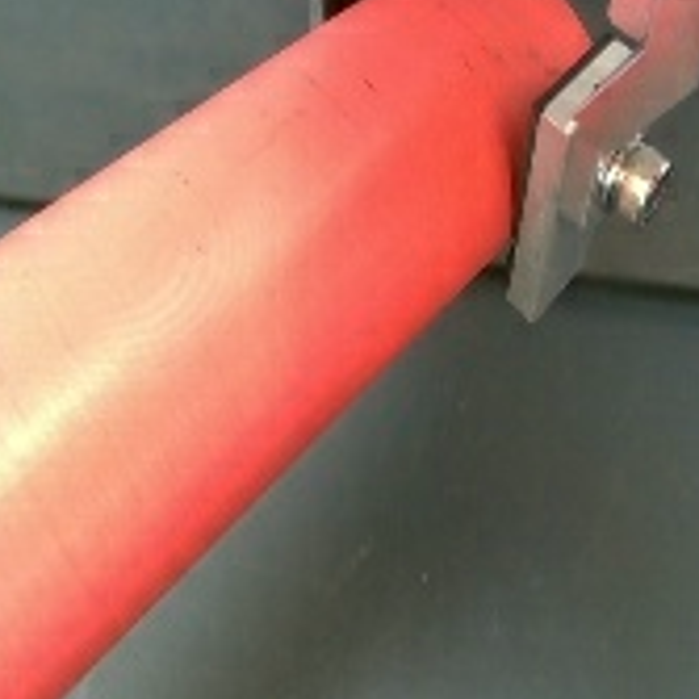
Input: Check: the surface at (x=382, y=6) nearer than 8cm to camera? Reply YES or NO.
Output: NO
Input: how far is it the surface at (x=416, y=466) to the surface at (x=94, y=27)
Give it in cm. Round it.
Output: 18cm
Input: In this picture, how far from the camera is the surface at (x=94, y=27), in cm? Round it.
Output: 25cm
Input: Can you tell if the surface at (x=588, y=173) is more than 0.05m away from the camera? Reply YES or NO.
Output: YES
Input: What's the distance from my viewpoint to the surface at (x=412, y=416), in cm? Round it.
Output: 23cm
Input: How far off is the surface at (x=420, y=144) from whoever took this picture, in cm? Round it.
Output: 12cm
